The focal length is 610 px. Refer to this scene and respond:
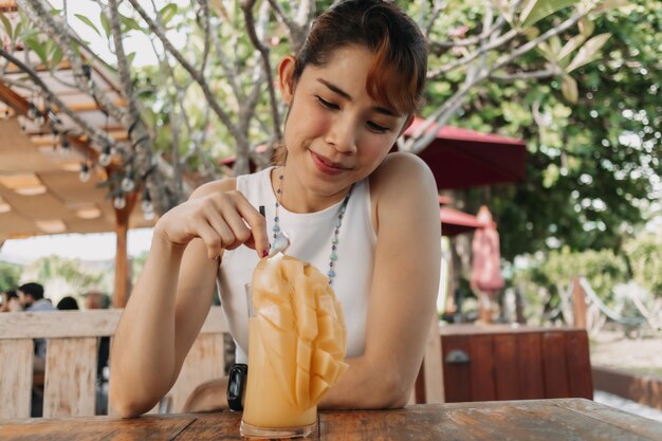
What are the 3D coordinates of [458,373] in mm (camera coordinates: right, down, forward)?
(735, 884, 3539)

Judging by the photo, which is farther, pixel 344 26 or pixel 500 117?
pixel 500 117

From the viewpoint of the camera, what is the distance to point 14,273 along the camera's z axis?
21.9 ft

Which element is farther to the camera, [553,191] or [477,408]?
[553,191]

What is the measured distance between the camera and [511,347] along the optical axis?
3582mm

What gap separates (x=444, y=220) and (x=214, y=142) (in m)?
2.54

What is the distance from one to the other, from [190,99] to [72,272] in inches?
276

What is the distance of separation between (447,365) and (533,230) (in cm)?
607

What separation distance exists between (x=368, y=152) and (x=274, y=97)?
1719mm

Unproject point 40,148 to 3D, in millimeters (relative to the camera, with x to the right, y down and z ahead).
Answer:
(-2045, -507, 4324)

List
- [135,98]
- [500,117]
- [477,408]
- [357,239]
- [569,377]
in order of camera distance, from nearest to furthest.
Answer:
1. [477,408]
2. [357,239]
3. [135,98]
4. [569,377]
5. [500,117]

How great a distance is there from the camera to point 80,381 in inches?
72.9

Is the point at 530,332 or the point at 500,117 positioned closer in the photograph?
the point at 530,332

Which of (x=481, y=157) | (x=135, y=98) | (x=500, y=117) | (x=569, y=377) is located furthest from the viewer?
(x=500, y=117)

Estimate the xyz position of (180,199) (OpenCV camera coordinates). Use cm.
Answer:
(-87, -12, 353)

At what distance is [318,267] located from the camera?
4.81 feet

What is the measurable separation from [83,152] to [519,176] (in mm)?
3355

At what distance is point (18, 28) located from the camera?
8.45ft

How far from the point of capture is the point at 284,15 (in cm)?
258

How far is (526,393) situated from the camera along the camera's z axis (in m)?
3.59

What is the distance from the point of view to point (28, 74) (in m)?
2.90

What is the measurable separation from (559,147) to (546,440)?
6.46m

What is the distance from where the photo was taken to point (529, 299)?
2753cm
